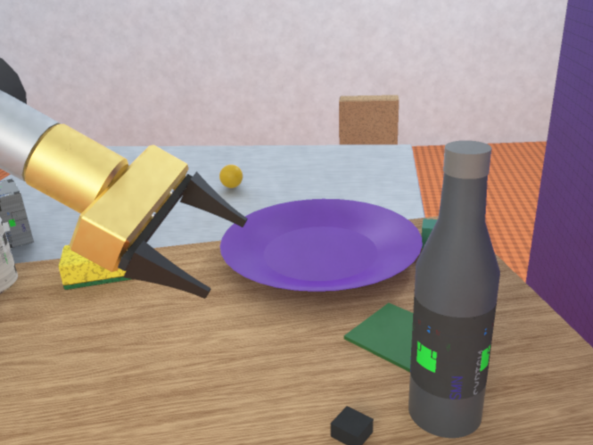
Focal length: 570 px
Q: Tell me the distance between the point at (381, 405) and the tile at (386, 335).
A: 0.093 m
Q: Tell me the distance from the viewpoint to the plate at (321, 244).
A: 0.752 m
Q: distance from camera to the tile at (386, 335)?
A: 0.569 m
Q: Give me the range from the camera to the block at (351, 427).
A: 0.448 m
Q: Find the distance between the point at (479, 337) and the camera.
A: 0.414 m
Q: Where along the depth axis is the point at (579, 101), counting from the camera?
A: 0.939 m
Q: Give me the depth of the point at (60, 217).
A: 0.883 m
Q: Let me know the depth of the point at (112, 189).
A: 0.399 m
